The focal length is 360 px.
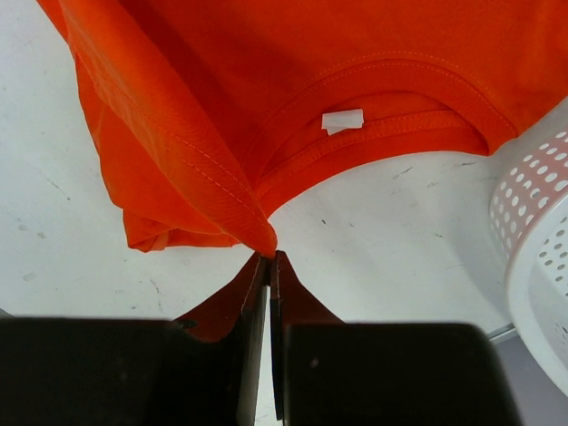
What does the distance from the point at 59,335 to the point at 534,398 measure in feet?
1.35

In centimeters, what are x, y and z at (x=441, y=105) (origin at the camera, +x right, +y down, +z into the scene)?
(10.2, -7.0, 23.0)

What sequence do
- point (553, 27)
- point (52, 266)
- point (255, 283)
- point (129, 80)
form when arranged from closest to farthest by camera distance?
point (255, 283) < point (129, 80) < point (553, 27) < point (52, 266)

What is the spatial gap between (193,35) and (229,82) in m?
0.03

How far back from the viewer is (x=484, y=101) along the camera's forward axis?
0.738 feet

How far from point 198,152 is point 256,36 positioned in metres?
0.10

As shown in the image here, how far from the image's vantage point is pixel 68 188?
0.904ft

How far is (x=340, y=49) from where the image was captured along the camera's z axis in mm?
216

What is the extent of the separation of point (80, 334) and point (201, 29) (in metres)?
0.22

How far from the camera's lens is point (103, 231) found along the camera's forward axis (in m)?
0.29

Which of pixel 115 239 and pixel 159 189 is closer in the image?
pixel 159 189

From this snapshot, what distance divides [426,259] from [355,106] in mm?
142

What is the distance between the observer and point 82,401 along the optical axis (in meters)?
0.03

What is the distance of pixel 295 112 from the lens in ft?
0.77

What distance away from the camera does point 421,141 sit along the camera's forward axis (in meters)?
0.24

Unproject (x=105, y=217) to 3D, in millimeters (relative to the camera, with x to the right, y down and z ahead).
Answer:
(-144, 3, 286)

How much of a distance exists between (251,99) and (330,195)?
90mm

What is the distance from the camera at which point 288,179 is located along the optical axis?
25.5 cm

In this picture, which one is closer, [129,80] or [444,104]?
[129,80]

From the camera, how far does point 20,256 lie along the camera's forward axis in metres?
0.31

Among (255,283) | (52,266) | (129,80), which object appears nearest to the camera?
(255,283)

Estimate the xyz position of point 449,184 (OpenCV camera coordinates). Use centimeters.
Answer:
(12.1, -2.1, 25.8)
